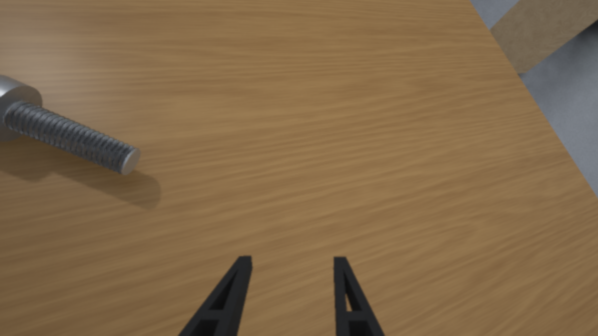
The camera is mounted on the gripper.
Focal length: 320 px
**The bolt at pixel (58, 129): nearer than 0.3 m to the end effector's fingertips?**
Yes

